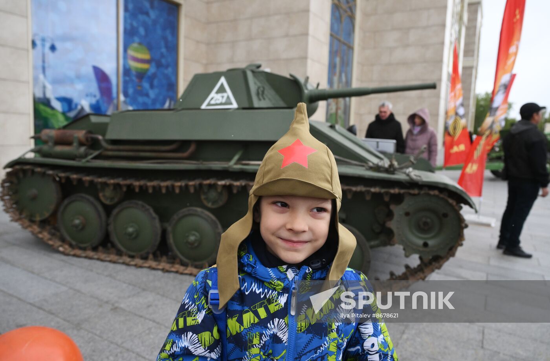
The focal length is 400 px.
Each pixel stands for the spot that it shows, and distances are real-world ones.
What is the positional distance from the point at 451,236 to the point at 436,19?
17.6 meters

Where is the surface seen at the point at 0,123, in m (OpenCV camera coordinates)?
(-5.92, -1.23, 8.72)

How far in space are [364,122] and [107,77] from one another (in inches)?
517

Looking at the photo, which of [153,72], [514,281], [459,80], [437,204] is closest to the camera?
[437,204]

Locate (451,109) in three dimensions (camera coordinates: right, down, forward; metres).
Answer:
(4.01, -1.61, 9.16)

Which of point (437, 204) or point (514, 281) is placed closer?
point (437, 204)

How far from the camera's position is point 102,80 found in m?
11.0

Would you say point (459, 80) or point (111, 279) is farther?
point (459, 80)

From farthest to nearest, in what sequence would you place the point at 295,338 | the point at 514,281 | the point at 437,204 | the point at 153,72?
the point at 153,72 > the point at 514,281 > the point at 437,204 > the point at 295,338

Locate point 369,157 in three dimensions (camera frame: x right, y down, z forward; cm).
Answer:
(107, -27, 461)

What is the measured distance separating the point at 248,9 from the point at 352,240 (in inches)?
548

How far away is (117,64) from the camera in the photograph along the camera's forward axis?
11.5 metres

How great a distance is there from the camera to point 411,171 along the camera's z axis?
4.15m

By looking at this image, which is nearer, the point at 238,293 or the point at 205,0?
the point at 238,293

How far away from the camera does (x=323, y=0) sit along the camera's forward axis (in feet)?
44.7

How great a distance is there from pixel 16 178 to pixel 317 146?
18.3 ft

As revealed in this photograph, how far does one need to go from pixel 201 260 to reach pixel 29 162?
2794mm

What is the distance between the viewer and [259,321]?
1.48m

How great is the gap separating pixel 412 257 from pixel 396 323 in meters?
2.36

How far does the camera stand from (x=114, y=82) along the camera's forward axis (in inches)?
448

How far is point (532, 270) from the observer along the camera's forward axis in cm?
531

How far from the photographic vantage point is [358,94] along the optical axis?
559 cm

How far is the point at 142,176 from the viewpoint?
17.1 feet
